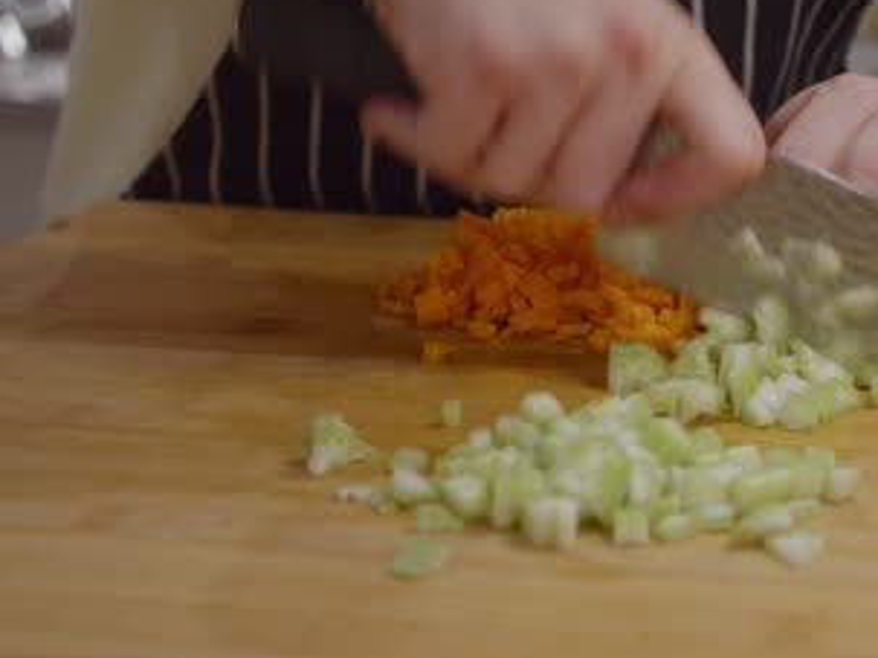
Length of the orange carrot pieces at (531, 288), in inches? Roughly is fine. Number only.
4

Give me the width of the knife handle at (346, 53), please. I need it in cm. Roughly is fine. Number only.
2

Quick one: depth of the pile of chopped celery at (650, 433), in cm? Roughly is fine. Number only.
75

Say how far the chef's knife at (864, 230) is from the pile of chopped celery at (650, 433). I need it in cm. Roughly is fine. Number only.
10

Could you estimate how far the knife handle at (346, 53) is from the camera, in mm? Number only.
771

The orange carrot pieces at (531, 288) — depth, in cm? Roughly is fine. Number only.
87

